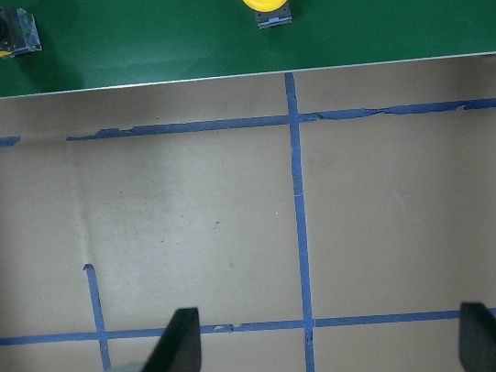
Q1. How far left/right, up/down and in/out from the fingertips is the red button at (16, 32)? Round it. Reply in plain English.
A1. 25 centimeters left, 14 centimeters up and 22 centimeters forward, gripper frame.

